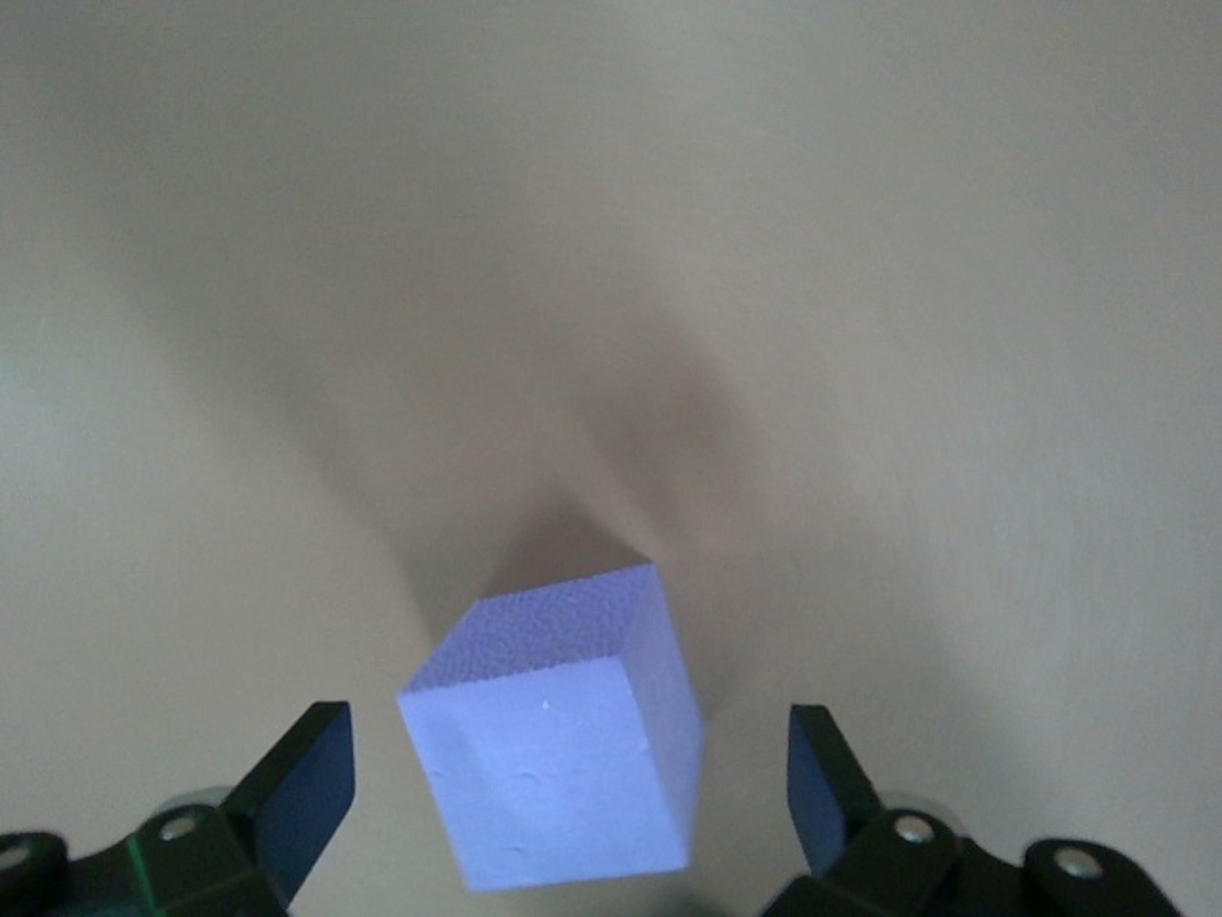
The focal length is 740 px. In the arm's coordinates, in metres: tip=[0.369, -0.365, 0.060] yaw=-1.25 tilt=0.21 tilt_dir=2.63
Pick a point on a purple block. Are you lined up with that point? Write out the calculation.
Purple block: at (554, 717)
Spot straight below the gripper: (578, 724)
Offset right in the image ~ -0.006 m
Offset up in the image ~ 0.001 m
Image right, in the arm's axes = (cos(yaw), sin(yaw)) = (cos(-1.25), sin(-1.25)) = (0.315, -0.949)
Image up, in the arm's axes = (-sin(yaw), cos(yaw)) = (0.949, 0.315)
Move = offset right * image right + offset up * image up = -0.006 * (0.315, -0.949) + 0.001 * (0.949, 0.315) = (-0.001, 0.006) m
Goal = tip + move = (0.369, -0.365) + (-0.001, 0.006) = (0.368, -0.359) m
Distance to move = sqrt((-0.001)**2 + 0.006**2) = 0.006 m
Lined up (within 0.02 m)? 0.006 < 0.02, so yes
